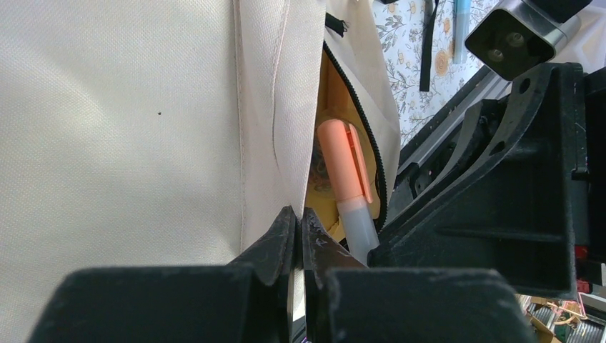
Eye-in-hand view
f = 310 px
required jaw opening for the pink highlighter @ 337,133 (centimeters): 1.8
true distance the bag @ 159,93 to the pink highlighter @ 337,133 (centimeters): 12.6
the pink highlighter @ 337,133 depth from viewpoint (centimeters): 15.2
the bag @ 159,93 range from camera (centimeters): 20.0
the pink highlighter @ 337,133 max extent (centimeters): 6.6
